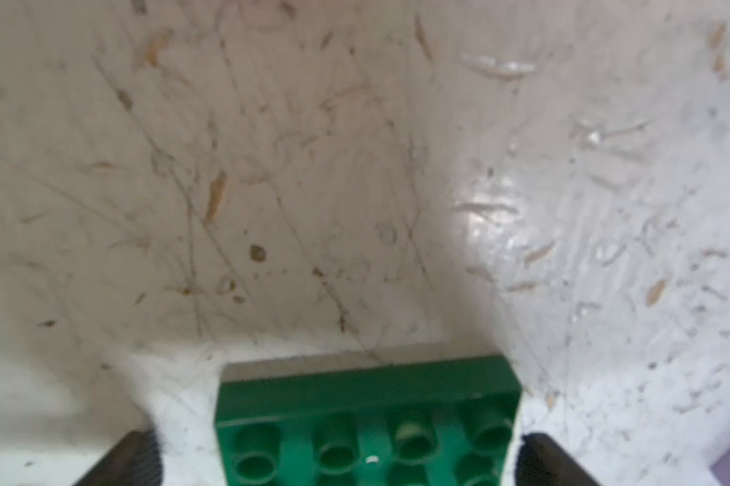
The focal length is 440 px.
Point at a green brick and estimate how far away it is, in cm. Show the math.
Pixel: (329, 442)
Edge pixels: (222, 458), (512, 429)
Apparent span = sqrt((512 - 222)^2 + (458 - 429)^2) = 291 px
Physical span: about 6.0 cm
Distance = focal length * physical span / apparent span = 440 * 6.0 / 291 = 9.1 cm
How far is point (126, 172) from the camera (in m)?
0.070
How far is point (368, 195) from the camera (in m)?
0.077
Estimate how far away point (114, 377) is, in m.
0.089
